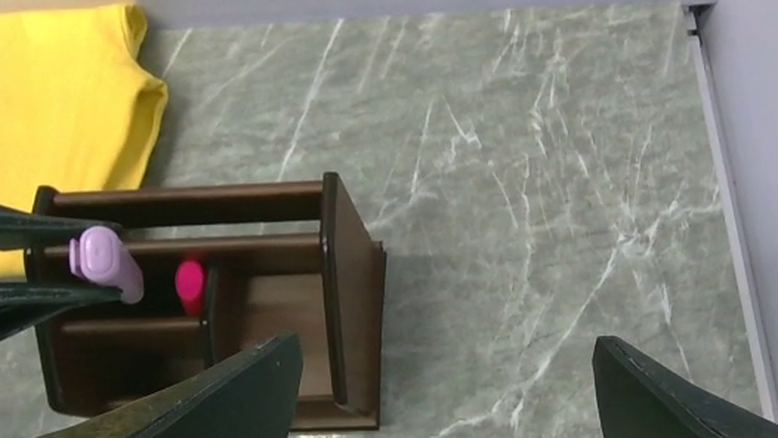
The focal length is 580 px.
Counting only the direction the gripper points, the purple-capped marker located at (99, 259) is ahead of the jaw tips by 8 cm.
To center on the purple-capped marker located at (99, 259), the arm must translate left.
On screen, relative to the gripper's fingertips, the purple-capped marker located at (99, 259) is higher.
